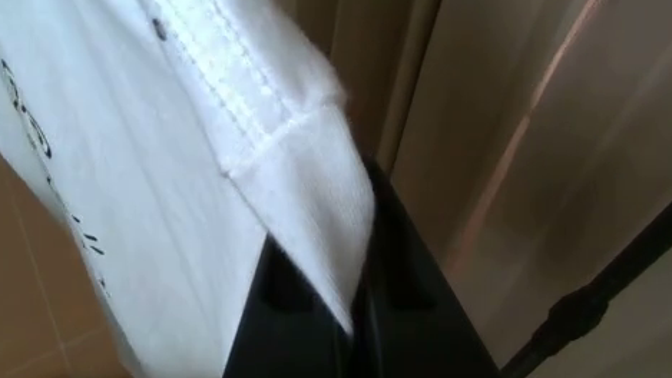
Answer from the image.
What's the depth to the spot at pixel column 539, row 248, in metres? Approx. 0.856 m.
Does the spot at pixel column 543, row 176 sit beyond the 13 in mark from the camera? Yes.
